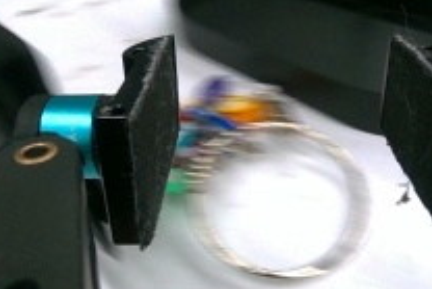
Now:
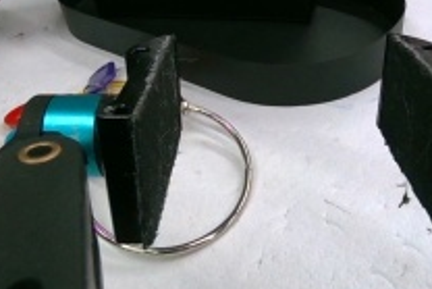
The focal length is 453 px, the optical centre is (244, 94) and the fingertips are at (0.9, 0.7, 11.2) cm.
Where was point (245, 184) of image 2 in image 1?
[348, 214]
